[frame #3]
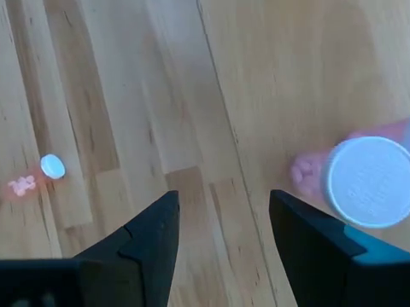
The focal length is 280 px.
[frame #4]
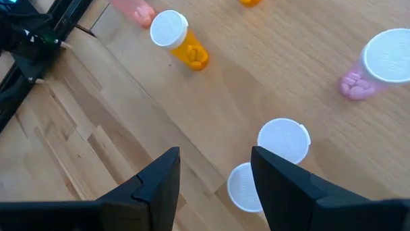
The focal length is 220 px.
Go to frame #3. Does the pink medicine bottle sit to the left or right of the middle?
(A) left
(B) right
A

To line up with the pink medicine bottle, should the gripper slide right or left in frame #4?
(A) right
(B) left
A

